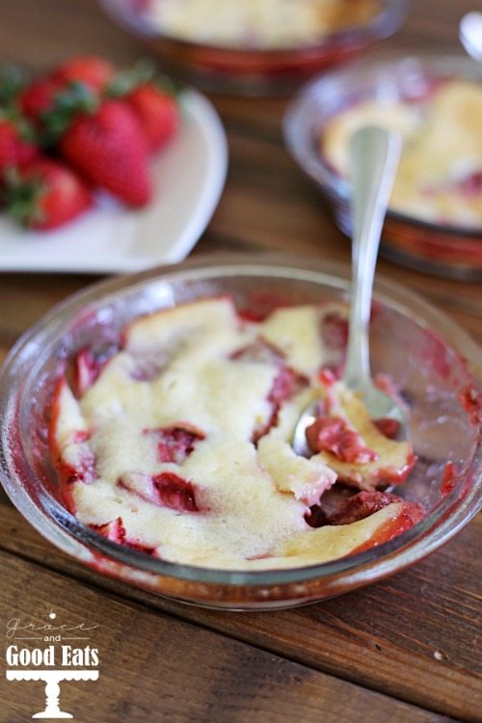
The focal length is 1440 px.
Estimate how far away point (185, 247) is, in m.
0.550
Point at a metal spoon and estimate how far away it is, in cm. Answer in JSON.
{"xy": [365, 252], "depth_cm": 49.8}
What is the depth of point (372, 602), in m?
0.425
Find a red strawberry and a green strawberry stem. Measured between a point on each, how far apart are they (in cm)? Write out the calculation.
Red strawberry: pixel (110, 151), depth ≈ 56.8 cm
Green strawberry stem: pixel (139, 79), depth ≈ 60.9 cm
Offset in the image plane ≈ 3.8 cm
Depth offset = 60.9 - 56.8 = 4.1 cm
Straight-line distance = √(offset in the image plane² + depth offset²) = √(3.8² + 4.1²) = 5.6 cm
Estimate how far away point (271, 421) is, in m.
0.458
